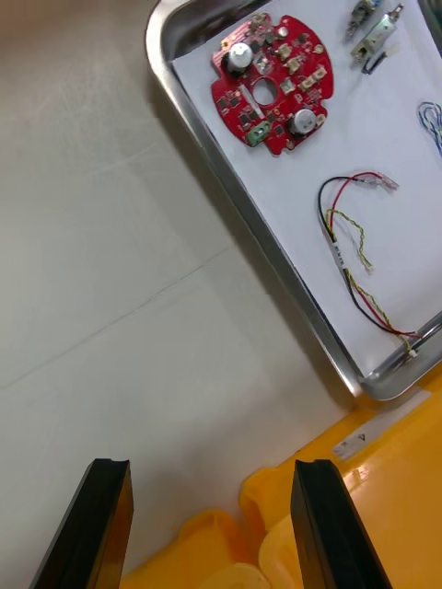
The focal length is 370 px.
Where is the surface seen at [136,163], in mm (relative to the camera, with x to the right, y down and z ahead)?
(-55, -94, 259)

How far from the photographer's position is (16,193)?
0.241m

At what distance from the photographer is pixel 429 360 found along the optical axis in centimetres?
30.9

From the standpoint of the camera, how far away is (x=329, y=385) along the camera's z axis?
1.051 feet

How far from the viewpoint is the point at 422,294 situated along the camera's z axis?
1.086ft

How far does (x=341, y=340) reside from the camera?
1.039ft

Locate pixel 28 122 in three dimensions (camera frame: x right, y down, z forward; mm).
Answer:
(-123, -114, 238)

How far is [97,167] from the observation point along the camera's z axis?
0.253 m

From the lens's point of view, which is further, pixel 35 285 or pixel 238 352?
pixel 238 352

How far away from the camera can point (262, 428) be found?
30.8cm

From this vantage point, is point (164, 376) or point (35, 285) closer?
point (35, 285)

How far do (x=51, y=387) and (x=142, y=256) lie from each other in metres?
0.116

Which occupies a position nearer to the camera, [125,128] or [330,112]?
[125,128]

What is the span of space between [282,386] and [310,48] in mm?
263

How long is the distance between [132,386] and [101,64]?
0.754 feet

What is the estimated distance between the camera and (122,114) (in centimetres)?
25.3

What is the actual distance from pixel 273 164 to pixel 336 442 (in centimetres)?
23.2
